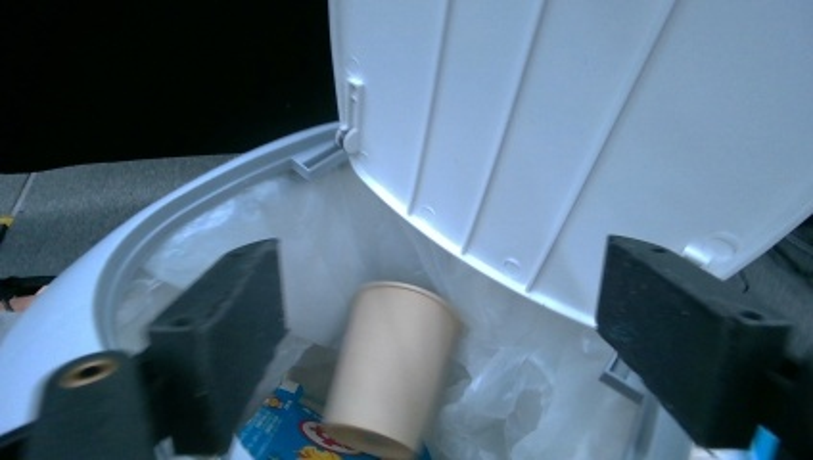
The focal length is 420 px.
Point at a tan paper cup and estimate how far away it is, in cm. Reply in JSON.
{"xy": [405, 322], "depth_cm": 23.7}
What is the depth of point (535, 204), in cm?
15.5
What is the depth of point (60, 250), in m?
1.24
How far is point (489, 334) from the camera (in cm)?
23.2
